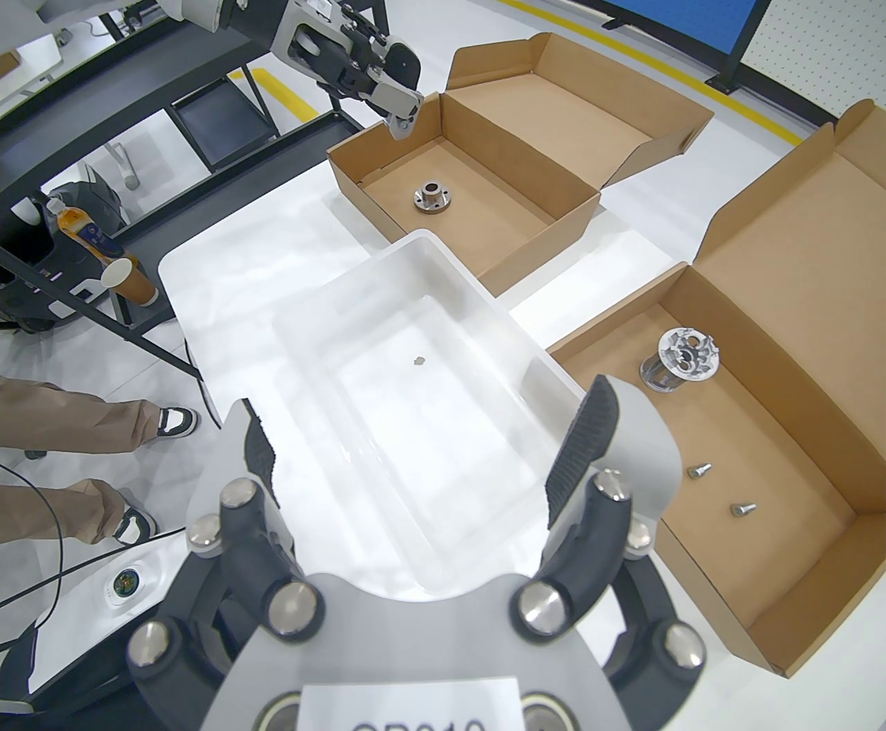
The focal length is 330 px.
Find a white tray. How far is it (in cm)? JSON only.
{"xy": [426, 404], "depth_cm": 38.0}
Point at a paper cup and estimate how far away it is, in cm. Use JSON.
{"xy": [121, 275], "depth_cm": 71.0}
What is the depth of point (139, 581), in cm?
56.3
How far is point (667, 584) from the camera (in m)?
0.291
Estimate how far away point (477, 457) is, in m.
0.354
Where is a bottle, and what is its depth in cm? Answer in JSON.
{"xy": [81, 232], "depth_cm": 68.3}
